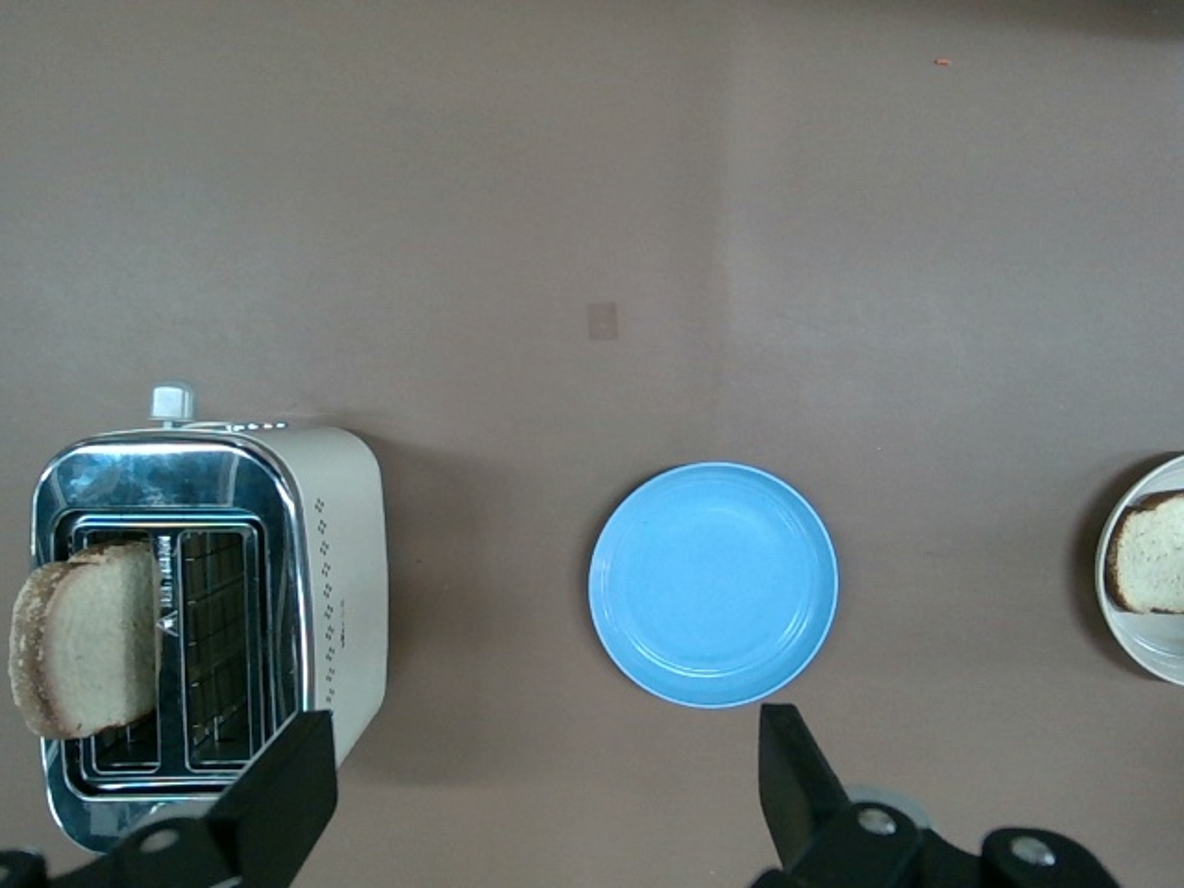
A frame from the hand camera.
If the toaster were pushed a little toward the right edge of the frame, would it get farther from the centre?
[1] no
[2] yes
1
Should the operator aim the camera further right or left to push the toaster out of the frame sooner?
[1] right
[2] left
1
